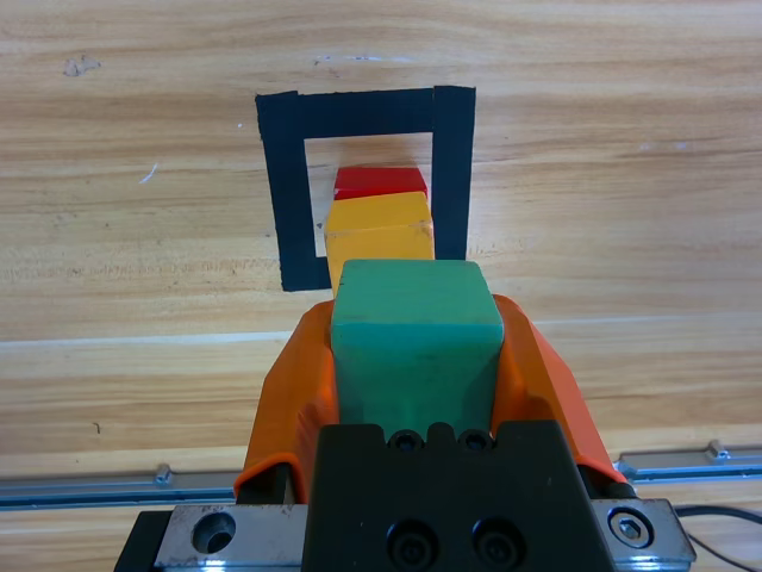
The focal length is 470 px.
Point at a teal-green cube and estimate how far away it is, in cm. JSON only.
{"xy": [417, 324], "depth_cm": 11.2}
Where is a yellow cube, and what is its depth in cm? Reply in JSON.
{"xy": [385, 225], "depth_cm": 16.6}
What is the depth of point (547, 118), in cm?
22.4
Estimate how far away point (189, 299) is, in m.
0.267
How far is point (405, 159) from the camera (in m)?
0.232
